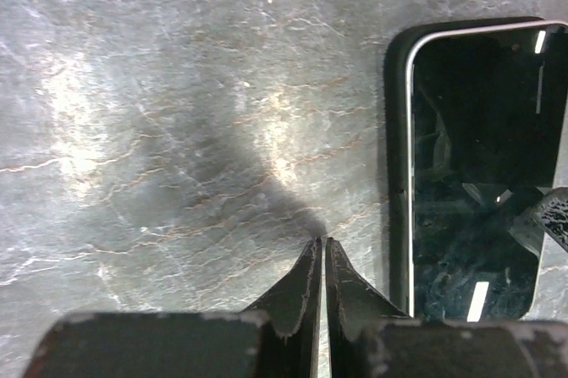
To reach the black phone case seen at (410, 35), the hand has to go right.
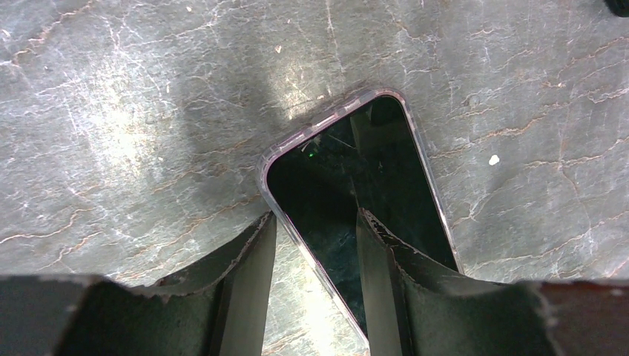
To reach the phone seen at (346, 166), the hand has to go right.
